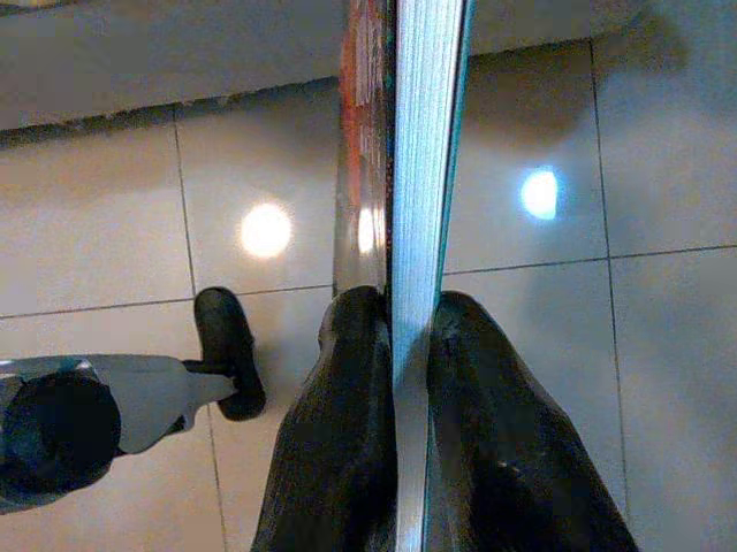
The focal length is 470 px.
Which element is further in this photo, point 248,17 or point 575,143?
point 575,143

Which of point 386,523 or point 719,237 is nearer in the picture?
point 386,523

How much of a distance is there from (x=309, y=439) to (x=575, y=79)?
0.645 m

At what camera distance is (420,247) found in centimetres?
8.2

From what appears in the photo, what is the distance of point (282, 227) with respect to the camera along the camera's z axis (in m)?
0.634

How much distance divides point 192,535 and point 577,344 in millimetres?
625

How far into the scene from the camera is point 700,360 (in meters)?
0.590

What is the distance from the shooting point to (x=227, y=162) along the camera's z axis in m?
0.638

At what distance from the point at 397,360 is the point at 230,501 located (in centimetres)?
70.2

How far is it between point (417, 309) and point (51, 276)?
755 mm

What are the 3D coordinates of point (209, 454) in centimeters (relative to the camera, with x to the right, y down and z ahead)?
(-23.4, 26.9, 68.6)

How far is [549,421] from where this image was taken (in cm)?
6.4

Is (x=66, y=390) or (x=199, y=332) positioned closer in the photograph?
(x=66, y=390)

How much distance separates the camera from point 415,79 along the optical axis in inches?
2.92

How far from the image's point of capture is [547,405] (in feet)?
0.217

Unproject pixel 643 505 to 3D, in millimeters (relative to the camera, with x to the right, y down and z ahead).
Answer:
(358, 303, 605)

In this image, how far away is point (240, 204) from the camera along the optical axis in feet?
2.098

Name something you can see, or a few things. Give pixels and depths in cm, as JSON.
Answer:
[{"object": "red-covered book", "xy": [397, 138], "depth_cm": 7.7}]
